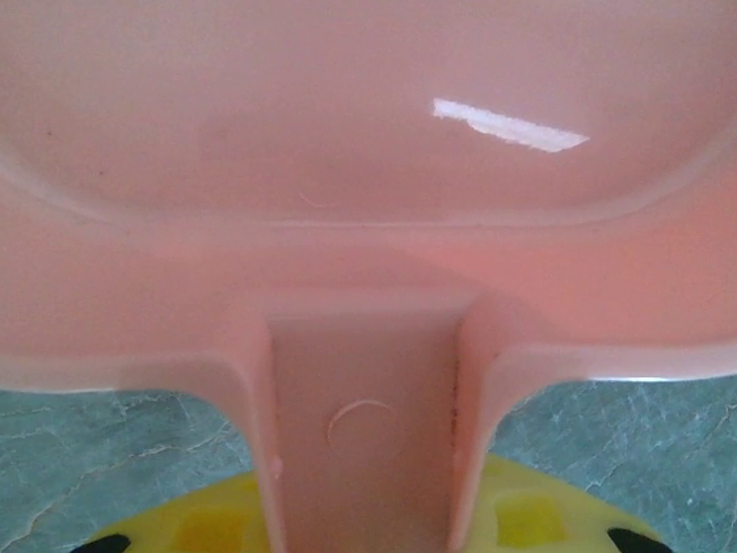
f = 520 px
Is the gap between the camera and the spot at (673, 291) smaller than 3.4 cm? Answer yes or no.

No.

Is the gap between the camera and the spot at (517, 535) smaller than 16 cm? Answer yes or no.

Yes.

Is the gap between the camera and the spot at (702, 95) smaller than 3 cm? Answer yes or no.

No.

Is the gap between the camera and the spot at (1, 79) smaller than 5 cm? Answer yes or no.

No.

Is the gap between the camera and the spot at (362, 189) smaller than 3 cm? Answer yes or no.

No.

